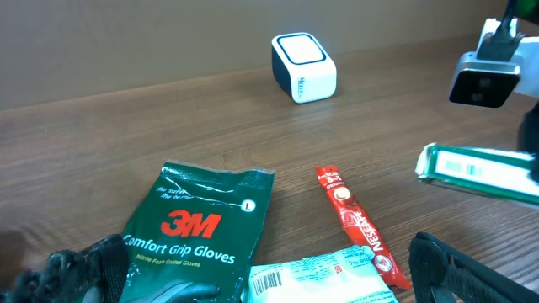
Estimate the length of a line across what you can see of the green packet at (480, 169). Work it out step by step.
Physical size ≈ 3.0 cm
Opposite edges: (475, 193), (485, 149)
Apparent size = √((485 − 475)² + (193 − 149)²) = 45 px
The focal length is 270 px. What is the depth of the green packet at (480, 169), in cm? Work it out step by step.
Distance = focal length × physical size ÷ apparent size = 270 × 3.0 ÷ 45 = 18.0 cm
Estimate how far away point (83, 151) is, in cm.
39.0
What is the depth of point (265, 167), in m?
0.356
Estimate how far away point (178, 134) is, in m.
0.421
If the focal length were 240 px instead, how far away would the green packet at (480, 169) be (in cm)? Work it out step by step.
Distance = focal length × physical size ÷ apparent size = 240 × 3.0 ÷ 45 = 16.0 cm
